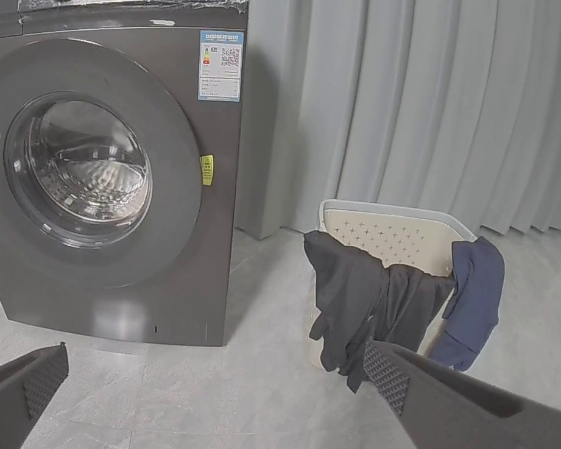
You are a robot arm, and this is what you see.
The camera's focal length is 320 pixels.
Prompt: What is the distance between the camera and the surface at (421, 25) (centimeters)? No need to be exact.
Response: 101 centimeters

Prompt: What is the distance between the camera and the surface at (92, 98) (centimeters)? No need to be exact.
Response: 42 centimeters

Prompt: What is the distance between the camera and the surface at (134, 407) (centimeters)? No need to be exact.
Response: 59 centimeters

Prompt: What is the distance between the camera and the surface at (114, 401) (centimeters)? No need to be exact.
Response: 59 centimeters

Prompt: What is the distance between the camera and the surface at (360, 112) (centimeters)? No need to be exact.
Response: 113 centimeters

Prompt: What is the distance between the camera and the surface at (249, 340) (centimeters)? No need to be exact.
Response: 82 centimeters

